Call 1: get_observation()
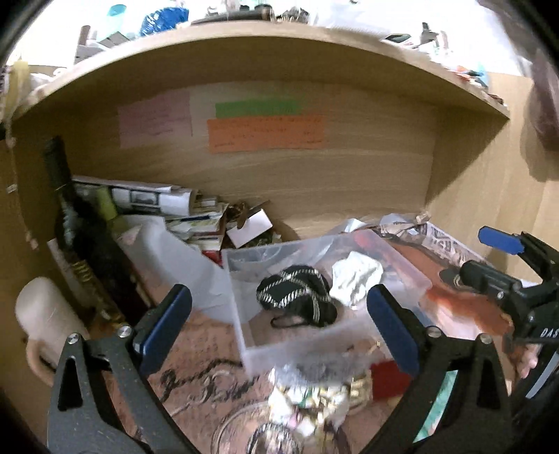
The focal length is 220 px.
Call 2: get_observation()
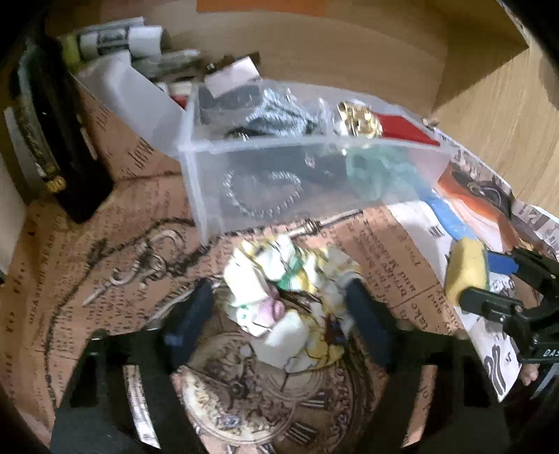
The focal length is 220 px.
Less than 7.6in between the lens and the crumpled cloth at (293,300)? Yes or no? yes
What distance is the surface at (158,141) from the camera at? Somewhere near 7.8in.
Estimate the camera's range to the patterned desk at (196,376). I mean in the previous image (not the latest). 7.6in from the camera.
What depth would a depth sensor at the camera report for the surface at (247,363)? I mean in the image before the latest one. Estimated at 6.6in.
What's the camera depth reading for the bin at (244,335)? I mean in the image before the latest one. 7.1in or so.
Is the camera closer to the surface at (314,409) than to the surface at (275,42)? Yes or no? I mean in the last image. yes
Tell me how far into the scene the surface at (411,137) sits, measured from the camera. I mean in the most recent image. I'd estimate 6.4in.
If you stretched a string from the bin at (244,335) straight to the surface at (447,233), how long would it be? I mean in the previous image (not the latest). I'd say 20.1in.
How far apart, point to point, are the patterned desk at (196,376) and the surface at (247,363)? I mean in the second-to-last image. Approximately 3.6in.
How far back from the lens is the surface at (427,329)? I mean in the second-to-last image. Its depth is about 2.5in.
